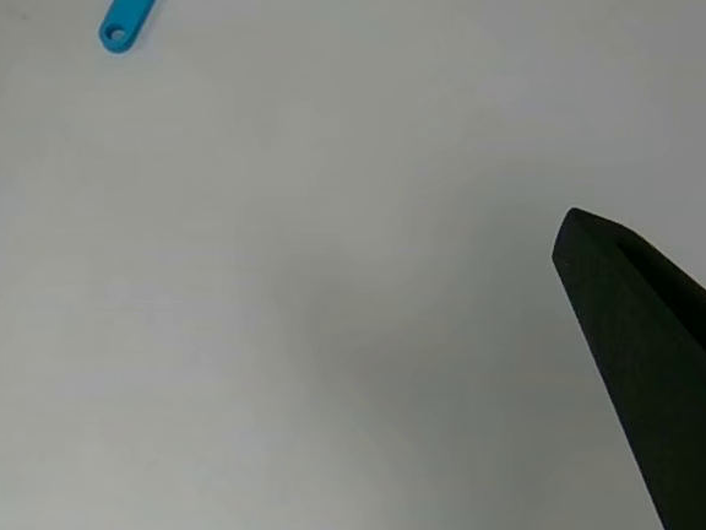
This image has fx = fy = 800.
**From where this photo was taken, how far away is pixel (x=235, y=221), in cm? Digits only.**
37.6

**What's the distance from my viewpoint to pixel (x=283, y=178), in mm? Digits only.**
383

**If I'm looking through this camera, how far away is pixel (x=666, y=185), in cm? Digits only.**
39.2

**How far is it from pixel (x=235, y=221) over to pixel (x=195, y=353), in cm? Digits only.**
6.6

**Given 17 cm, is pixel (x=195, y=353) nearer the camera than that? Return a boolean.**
False

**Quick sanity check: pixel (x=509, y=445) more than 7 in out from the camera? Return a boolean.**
True

